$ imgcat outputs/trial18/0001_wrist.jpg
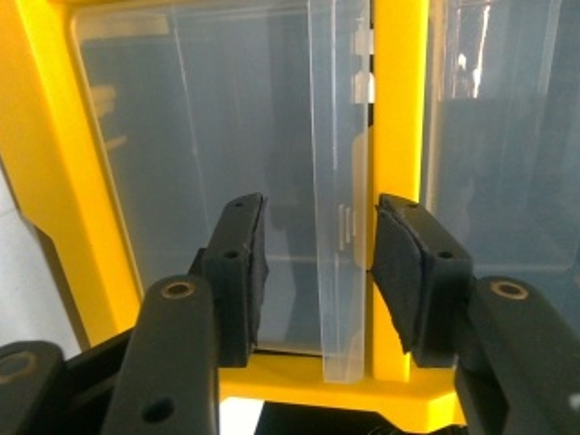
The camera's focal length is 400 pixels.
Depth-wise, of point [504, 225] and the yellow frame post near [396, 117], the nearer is the yellow frame post near [396, 117].
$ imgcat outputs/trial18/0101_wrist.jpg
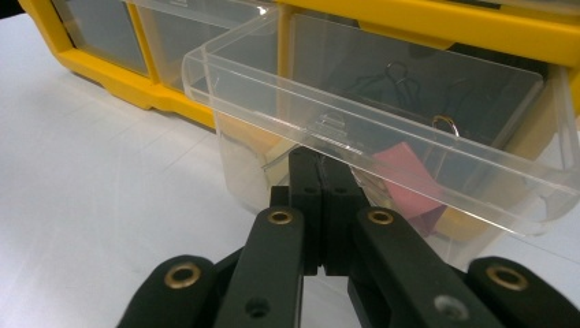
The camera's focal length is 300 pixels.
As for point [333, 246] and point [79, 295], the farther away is point [79, 295].
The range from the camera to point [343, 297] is 152 mm.
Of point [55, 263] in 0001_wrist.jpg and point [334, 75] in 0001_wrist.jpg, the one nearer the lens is point [334, 75] in 0001_wrist.jpg.
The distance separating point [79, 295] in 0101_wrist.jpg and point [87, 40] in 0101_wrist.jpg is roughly 223 mm.
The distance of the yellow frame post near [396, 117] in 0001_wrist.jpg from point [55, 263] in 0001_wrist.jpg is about 121 mm.
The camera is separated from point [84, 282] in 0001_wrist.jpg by 128 mm.
